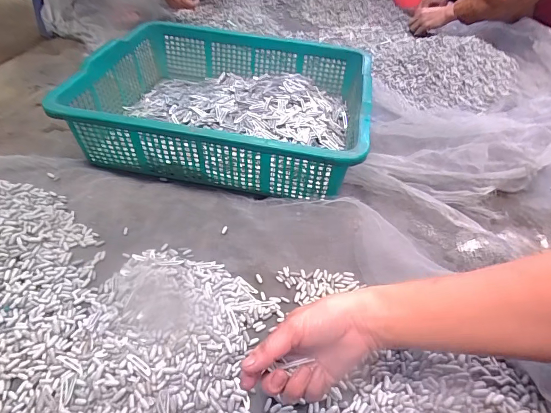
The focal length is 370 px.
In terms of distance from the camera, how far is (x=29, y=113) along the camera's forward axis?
711 mm

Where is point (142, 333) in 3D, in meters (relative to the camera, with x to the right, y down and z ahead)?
(-0.149, 0.142, 0.410)

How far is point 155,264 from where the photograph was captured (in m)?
0.46

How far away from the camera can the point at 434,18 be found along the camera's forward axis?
106.1 cm

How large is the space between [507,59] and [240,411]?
3.460ft

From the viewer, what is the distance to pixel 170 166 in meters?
0.58

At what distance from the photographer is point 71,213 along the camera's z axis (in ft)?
1.78

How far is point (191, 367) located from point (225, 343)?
4.4 centimetres

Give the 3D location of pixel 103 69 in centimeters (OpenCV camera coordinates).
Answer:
(-30.8, -24.4, 65.7)

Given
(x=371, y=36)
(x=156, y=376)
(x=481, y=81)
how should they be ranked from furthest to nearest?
(x=371, y=36)
(x=481, y=81)
(x=156, y=376)

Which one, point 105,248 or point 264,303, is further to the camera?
point 105,248

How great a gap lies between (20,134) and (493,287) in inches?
30.31

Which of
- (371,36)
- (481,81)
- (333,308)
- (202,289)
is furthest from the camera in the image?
(371,36)

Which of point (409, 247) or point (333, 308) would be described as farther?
point (409, 247)

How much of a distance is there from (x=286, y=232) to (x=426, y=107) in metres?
0.49

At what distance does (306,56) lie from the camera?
760 mm

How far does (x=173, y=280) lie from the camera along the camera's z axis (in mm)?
432

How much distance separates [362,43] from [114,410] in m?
1.05

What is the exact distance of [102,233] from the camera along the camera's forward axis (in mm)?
520

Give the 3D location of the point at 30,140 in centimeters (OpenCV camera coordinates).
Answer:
(-44.5, -12.0, 66.6)

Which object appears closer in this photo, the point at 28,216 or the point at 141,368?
the point at 141,368

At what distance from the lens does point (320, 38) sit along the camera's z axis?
1110mm

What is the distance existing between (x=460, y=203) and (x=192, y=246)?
427mm
